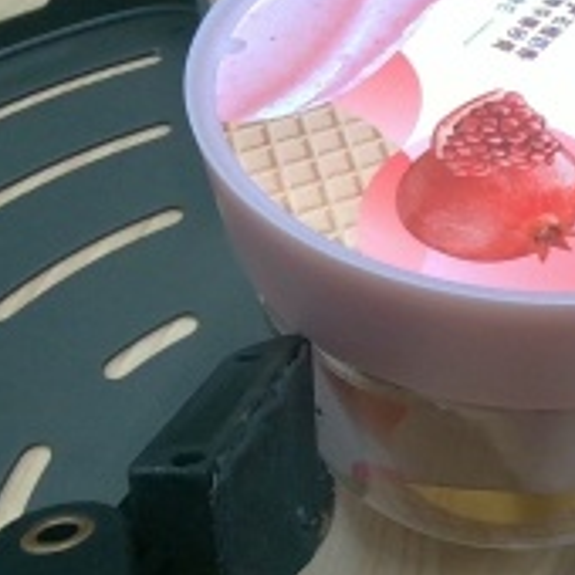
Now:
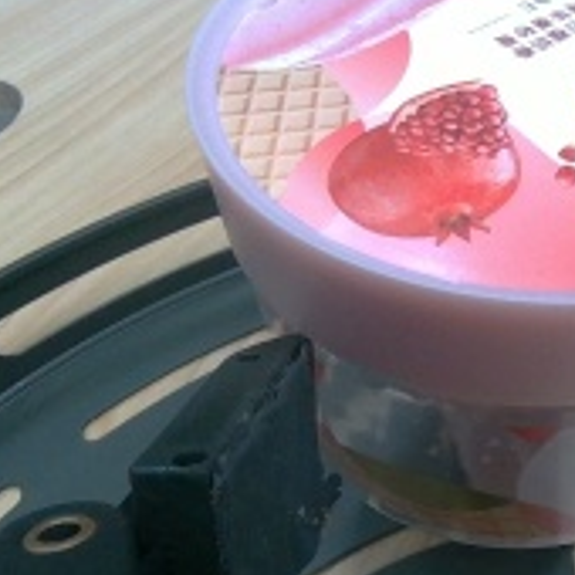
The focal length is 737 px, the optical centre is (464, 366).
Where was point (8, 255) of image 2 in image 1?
out of view
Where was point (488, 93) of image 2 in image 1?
moved
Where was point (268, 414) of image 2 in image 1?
on the gripper
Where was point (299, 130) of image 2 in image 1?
moved
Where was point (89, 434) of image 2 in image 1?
out of view
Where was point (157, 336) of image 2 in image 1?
out of view
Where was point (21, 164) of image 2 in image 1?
out of view
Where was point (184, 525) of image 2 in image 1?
on the gripper
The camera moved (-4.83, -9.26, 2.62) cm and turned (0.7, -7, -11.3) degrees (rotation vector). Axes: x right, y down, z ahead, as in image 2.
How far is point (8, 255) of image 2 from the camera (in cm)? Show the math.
In image 1: out of view, so can't triangulate
Depth by eye: about 25.2 cm
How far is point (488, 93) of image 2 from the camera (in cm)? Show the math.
In image 1: it moved, so can't triangulate
Depth by eye: about 8.5 cm
